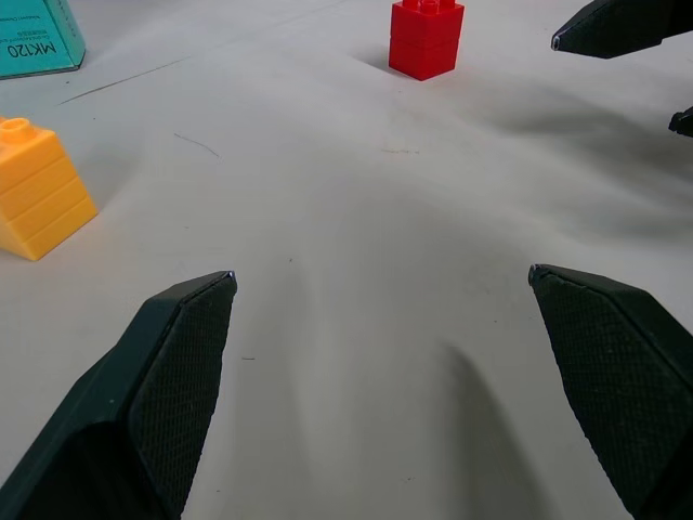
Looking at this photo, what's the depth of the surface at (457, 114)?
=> Maybe 0.230m.
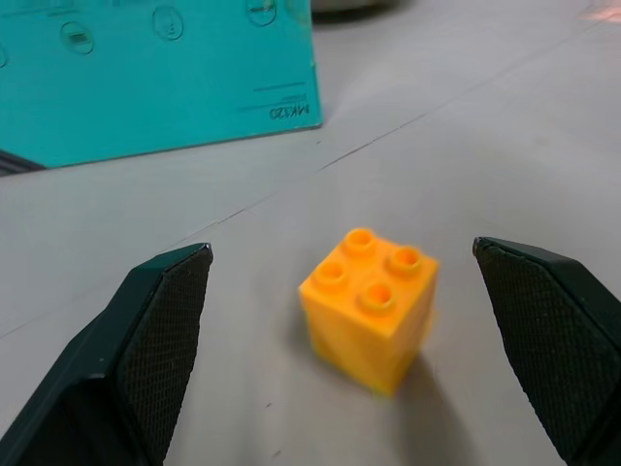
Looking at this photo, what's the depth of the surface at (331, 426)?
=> Maybe 0.115m.
